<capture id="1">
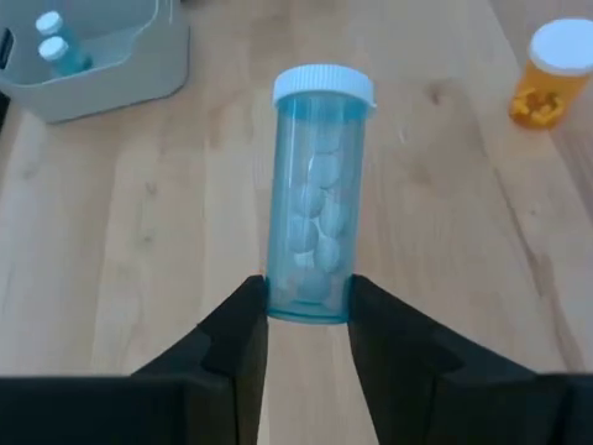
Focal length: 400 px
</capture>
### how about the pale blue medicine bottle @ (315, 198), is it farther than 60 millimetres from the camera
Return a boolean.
True

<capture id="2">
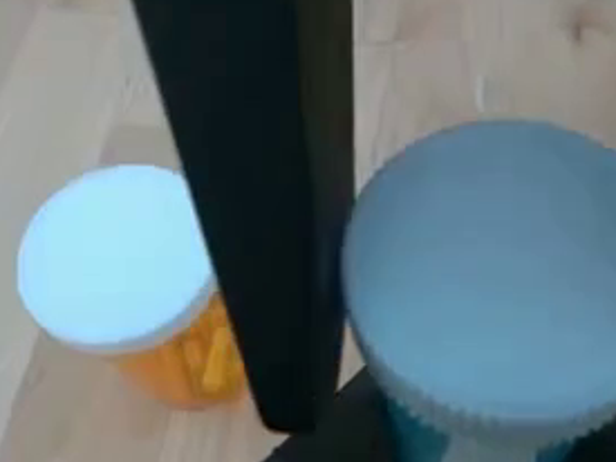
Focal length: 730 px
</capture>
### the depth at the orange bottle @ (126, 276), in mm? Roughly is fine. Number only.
164

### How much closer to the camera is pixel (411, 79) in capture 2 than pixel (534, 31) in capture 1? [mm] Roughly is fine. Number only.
99

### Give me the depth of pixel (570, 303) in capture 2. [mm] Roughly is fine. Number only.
51

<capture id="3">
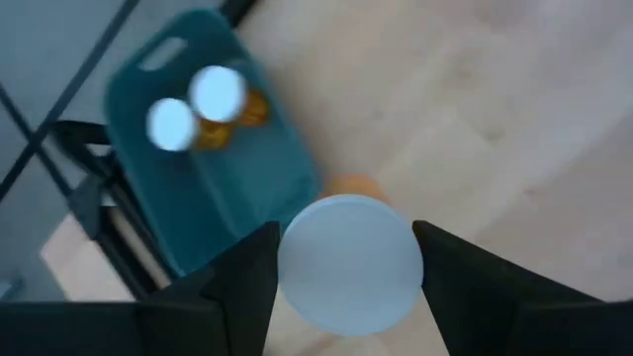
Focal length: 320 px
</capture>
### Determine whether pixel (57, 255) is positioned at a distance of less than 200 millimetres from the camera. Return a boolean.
False

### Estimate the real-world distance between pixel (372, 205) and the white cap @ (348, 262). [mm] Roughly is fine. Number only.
19

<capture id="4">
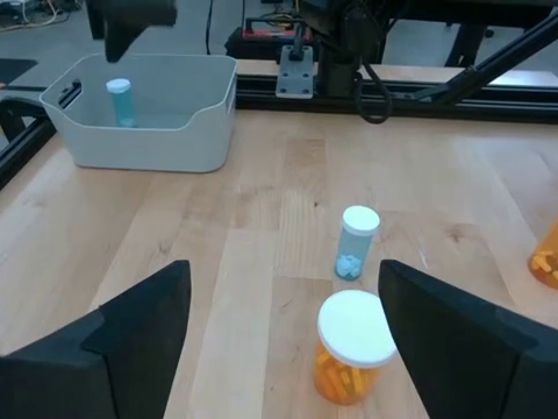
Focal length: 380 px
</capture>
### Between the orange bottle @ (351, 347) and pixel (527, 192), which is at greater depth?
pixel (527, 192)

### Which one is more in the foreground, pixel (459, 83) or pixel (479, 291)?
pixel (479, 291)

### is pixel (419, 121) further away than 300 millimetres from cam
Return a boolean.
True

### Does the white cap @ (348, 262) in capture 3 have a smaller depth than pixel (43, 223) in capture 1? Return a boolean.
True

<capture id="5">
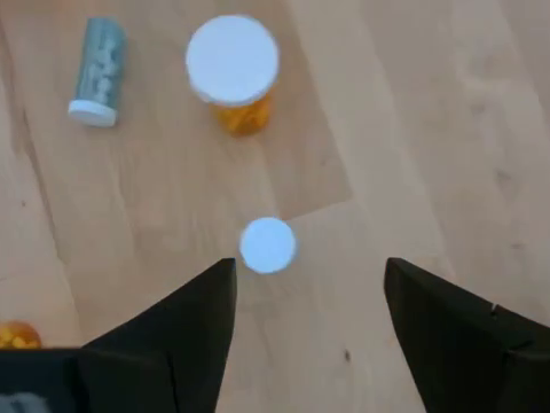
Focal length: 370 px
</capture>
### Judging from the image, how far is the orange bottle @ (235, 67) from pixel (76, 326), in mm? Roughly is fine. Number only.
181

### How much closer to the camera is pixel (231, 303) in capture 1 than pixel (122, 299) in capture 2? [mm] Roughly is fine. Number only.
75

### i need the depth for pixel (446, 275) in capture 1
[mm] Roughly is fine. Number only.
284

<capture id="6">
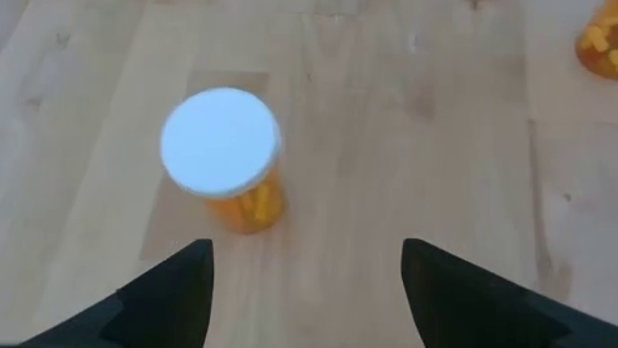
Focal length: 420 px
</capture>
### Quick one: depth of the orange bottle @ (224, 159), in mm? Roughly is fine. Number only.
151

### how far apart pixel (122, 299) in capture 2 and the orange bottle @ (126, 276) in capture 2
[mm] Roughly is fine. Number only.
5

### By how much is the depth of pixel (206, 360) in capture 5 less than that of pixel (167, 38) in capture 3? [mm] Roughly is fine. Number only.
191

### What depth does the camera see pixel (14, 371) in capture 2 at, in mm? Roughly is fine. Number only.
229

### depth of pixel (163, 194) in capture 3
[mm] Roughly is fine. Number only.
292

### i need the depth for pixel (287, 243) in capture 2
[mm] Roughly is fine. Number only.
50

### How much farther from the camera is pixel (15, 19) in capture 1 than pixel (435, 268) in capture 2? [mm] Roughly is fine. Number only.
364

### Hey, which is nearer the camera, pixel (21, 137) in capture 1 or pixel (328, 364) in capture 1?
pixel (328, 364) in capture 1

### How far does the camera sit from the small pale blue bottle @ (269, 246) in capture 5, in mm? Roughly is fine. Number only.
174

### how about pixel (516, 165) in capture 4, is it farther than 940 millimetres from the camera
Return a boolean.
False

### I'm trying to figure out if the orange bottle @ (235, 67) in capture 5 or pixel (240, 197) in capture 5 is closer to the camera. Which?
orange bottle @ (235, 67) in capture 5

